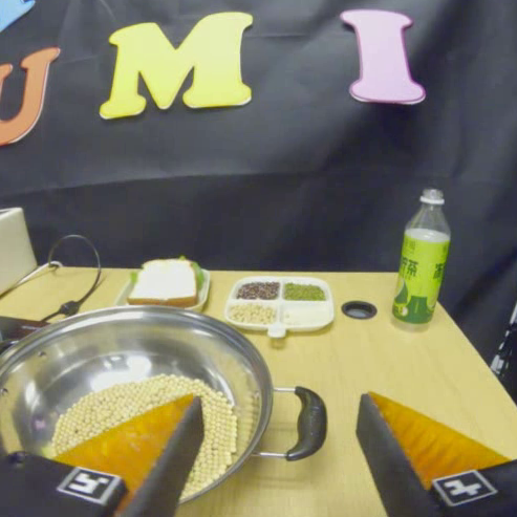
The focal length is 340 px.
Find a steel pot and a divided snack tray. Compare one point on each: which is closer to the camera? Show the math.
Steel pot: at (130, 343), depth ≈ 33.9 cm
Divided snack tray: at (298, 314), depth ≈ 46.5 cm
Comparison: 33.9 < 46.5
Closer to the camera: steel pot
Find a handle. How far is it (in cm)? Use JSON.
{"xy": [306, 445], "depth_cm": 19.7}
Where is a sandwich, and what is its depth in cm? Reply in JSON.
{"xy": [167, 280], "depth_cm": 52.4}
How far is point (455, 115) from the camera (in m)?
0.609
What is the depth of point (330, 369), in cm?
36.7
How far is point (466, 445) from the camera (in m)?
0.089
